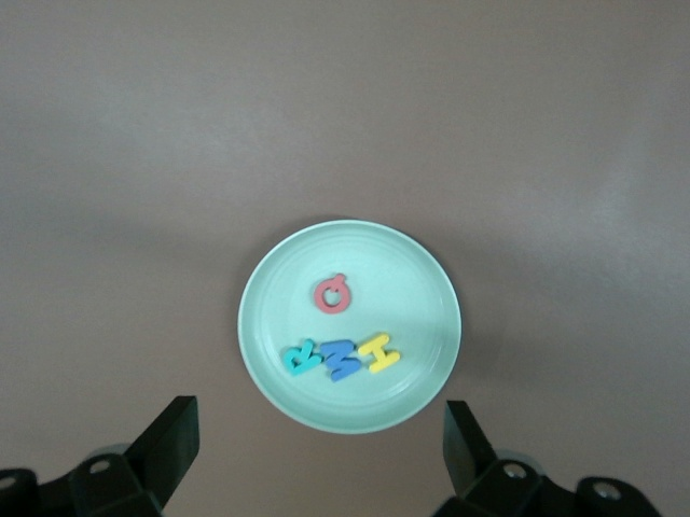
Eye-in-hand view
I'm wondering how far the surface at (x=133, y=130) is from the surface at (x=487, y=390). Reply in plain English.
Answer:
A string stretched from the surface at (x=487, y=390) to the surface at (x=133, y=130) would measure 0.411 m.
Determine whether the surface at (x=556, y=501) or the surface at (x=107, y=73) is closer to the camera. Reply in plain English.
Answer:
Of the surface at (x=556, y=501) and the surface at (x=107, y=73), the one in front from the camera's view is the surface at (x=556, y=501).
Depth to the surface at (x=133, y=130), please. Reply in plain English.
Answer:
Looking through the camera, the surface at (x=133, y=130) is about 0.371 m away.
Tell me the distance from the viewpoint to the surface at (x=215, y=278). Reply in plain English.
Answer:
The range from the camera to the surface at (x=215, y=278) is 0.394 m.
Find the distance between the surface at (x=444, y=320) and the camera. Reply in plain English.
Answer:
The depth at the surface at (x=444, y=320) is 0.379 m.
